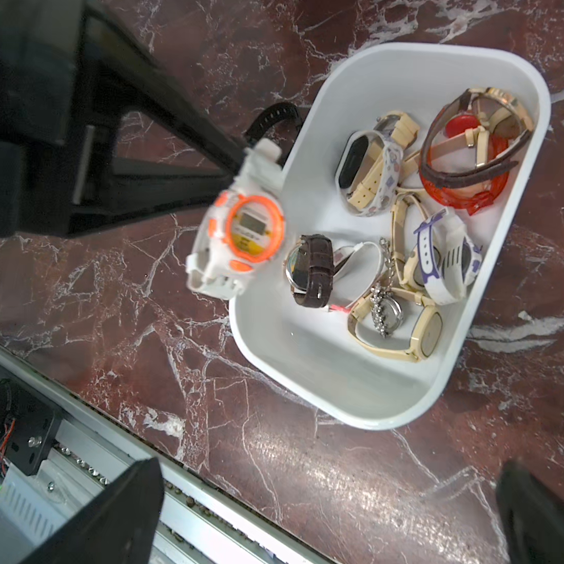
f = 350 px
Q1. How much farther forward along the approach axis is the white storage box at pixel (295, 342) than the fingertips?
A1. 18.1 centimeters

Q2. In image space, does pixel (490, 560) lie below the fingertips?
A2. Yes

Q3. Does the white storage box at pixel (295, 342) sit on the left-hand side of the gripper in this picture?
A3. Yes

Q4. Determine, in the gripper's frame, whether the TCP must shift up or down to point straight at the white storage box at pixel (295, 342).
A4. Down

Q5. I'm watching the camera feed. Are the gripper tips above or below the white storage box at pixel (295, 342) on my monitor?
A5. Below

